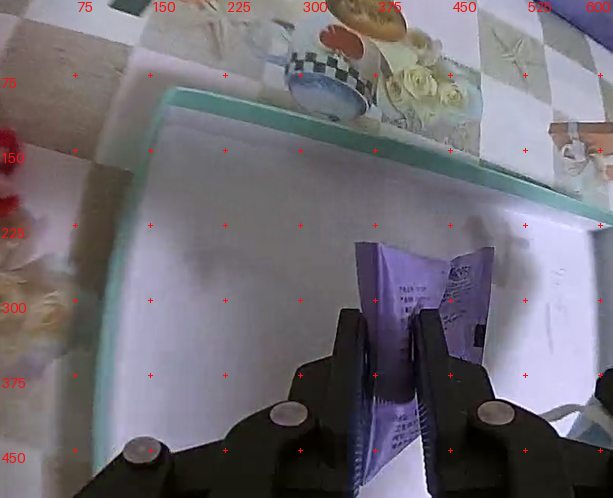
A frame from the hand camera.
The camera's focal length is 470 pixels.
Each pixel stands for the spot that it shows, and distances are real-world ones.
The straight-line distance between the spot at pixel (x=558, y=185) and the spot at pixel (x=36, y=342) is 312 mm.
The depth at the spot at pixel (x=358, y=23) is 249 mm.
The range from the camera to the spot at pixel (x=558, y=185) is 282 mm.
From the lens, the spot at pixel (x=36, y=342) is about 167 mm away.
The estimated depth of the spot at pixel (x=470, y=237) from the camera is 242 mm.
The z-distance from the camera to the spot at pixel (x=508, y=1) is 306 mm.
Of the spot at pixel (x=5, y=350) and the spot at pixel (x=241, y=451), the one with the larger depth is the spot at pixel (x=5, y=350).
